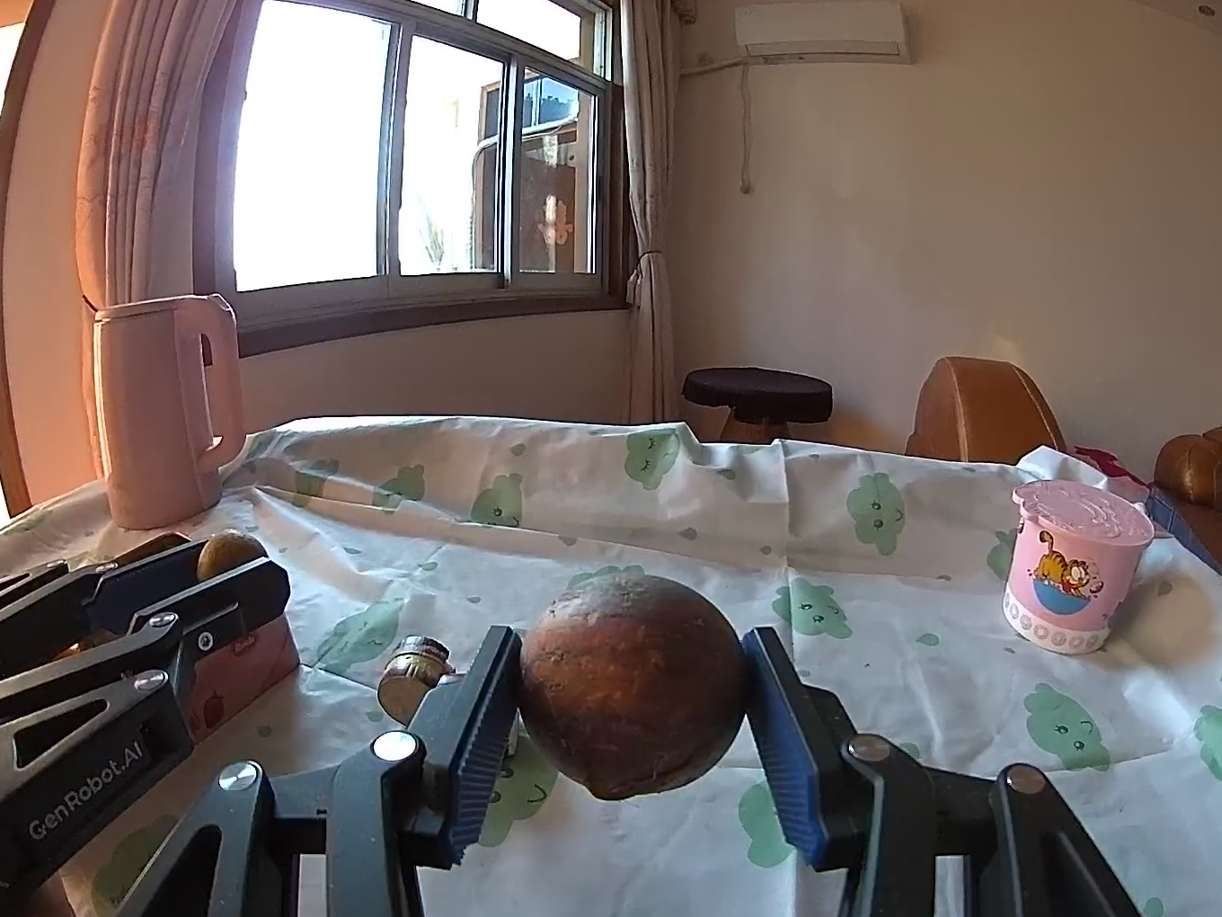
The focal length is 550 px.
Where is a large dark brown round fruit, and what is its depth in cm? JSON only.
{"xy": [633, 671], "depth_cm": 9.4}
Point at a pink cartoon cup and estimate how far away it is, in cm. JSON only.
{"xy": [1082, 541], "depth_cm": 23.0}
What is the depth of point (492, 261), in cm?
179.7
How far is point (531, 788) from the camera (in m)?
0.19
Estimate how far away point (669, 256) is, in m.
2.45
